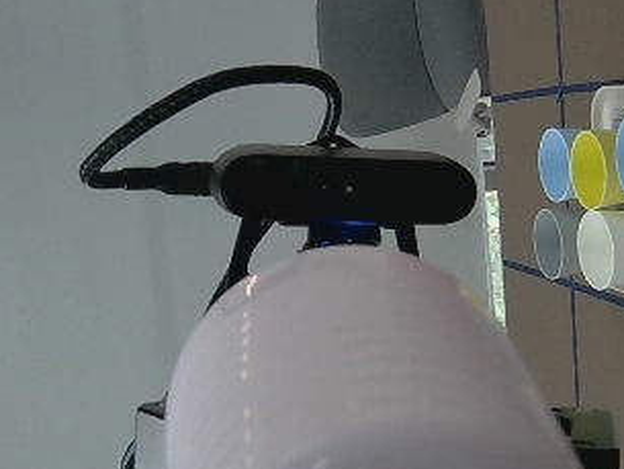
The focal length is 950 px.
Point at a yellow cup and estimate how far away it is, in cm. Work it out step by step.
Position in the image: (596, 181)
Edges: (589, 133), (603, 205)
Apparent span = √((603 - 589)² + (205 - 133)²) = 73 px
Actual span ≈ 7.0 cm
Distance = focal length · actual span / apparent span = 950 · 7.0 / 73 = 91.1 cm
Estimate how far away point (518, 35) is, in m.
1.258
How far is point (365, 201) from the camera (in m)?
0.325
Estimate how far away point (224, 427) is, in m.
0.138
